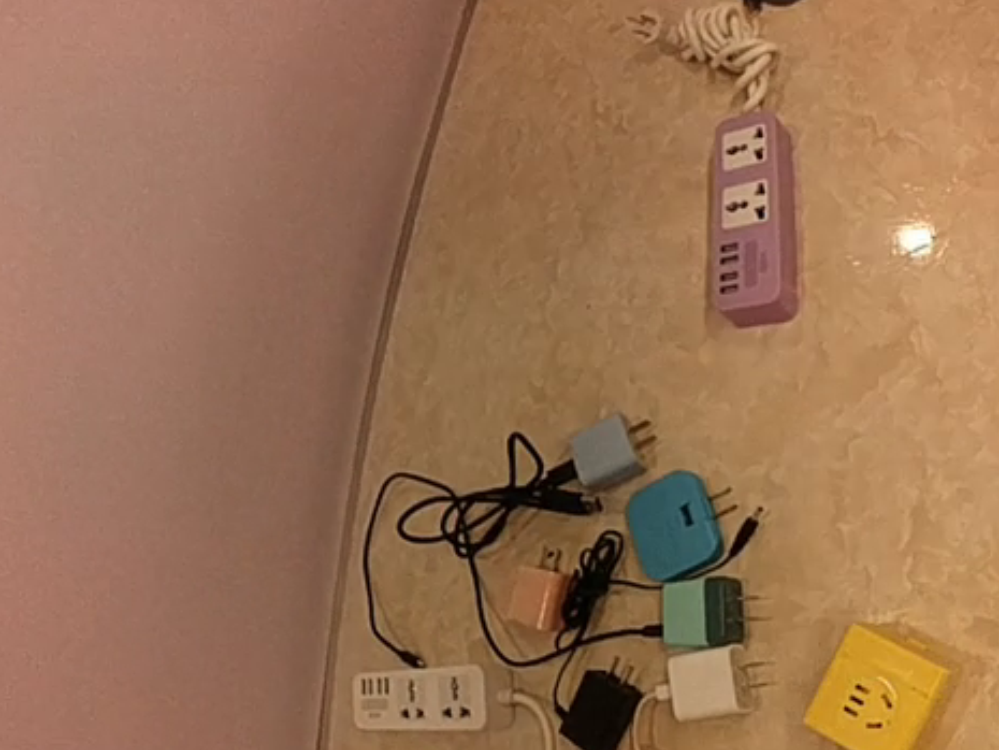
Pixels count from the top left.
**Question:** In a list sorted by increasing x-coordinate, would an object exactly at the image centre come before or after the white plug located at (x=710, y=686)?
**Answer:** before

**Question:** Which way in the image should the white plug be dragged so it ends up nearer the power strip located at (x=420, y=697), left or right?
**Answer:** left

